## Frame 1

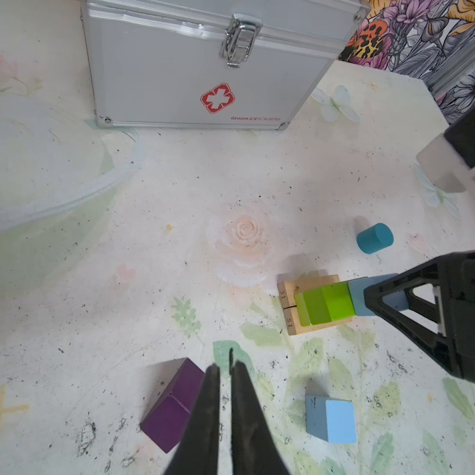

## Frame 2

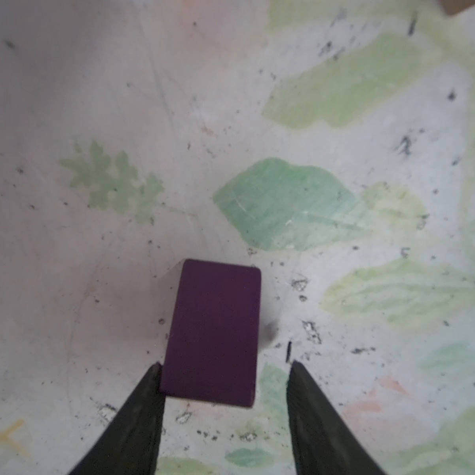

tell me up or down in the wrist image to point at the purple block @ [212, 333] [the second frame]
Up
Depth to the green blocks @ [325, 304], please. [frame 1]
0.236 m
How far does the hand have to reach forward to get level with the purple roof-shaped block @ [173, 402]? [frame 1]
0.060 m
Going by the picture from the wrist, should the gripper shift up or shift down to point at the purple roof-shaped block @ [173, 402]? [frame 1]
Down
